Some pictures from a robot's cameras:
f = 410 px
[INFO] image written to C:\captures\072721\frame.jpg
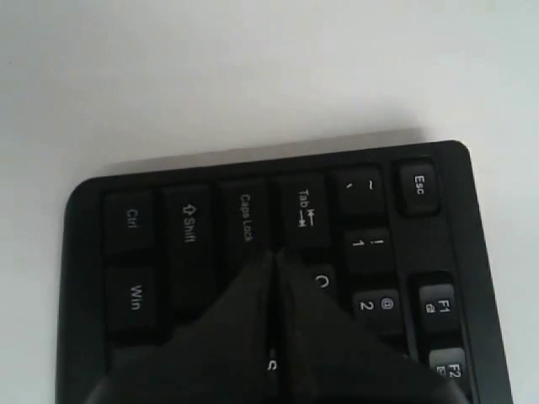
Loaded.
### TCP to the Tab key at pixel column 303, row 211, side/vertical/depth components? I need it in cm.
1.0 cm right, 1.8 cm up and 2.2 cm forward

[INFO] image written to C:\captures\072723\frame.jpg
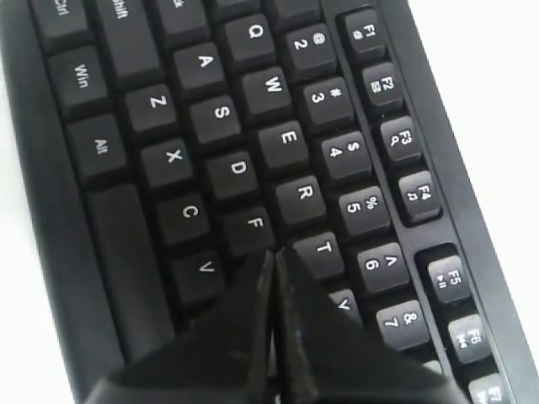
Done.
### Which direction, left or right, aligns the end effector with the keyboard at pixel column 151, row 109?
left

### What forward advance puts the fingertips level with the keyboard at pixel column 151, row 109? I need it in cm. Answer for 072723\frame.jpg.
3.5 cm

